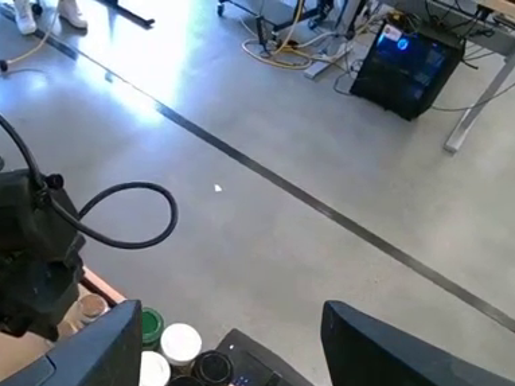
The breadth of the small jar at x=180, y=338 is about 0.040 meters.
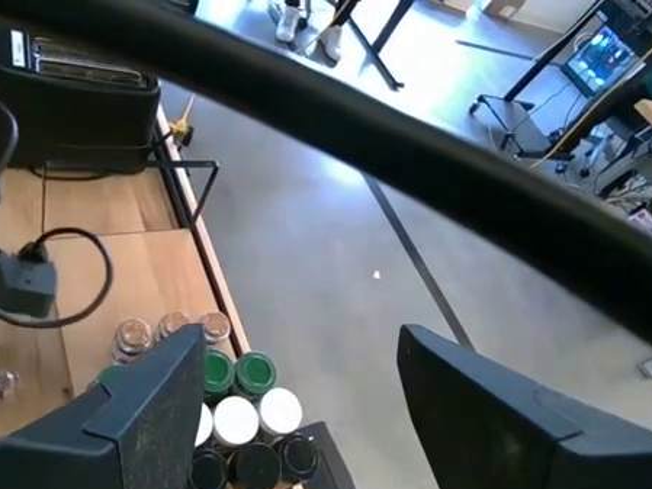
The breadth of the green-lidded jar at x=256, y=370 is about 0.042 meters.
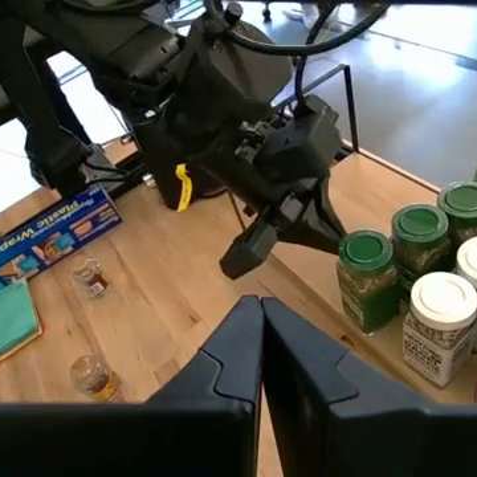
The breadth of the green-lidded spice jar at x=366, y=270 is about 0.052 meters.
